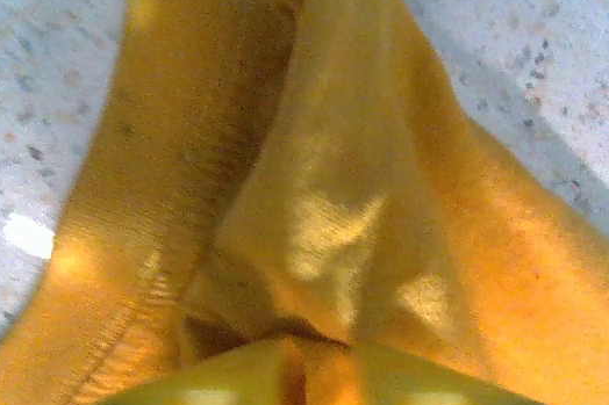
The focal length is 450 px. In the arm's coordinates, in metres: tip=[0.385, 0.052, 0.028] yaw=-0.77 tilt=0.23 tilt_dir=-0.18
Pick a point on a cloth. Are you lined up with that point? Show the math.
Cloth: at (289, 175)
Going straight down, the gripper lands at: (313, 348)
Error right in the image ≈ -0.004 m
Error up in the image ≈ 0.038 m
Image right, in the arm's axes = (cos(yaw), sin(yaw)) = (cos(-0.77), sin(-0.77)) = (0.718, -0.696)
Image up, in the arm's axes = (-sin(yaw), cos(yaw)) = (0.696, 0.718)
Move = error right · image right + error up · image up = -0.004 · (0.718, -0.696) + 0.038 · (0.696, 0.718) = (0.024, 0.030) m
Target = tip + move = (0.385, 0.052) + (0.024, 0.030) = (0.409, 0.082) m
Distance to move = √(0.024² + 0.030²) = 0.038 m
Lined up (within 0.02 m)? 0.038 ≥ 0.02, so no
